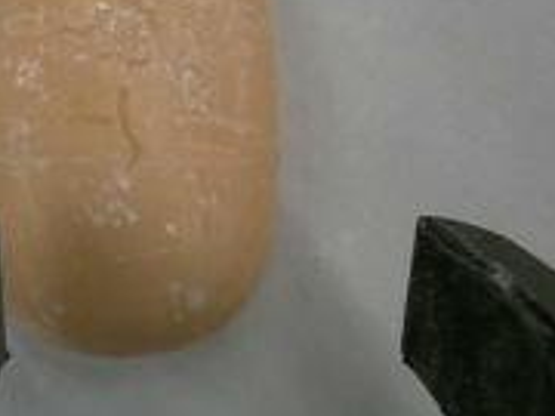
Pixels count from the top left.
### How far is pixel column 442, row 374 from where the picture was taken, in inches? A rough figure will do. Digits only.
4

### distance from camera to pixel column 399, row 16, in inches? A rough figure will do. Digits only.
6

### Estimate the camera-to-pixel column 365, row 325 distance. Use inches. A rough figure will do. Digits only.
5

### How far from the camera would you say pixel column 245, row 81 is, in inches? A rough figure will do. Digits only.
5

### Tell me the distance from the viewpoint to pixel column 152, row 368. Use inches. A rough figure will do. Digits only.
5

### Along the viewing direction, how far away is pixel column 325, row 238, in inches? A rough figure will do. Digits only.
5

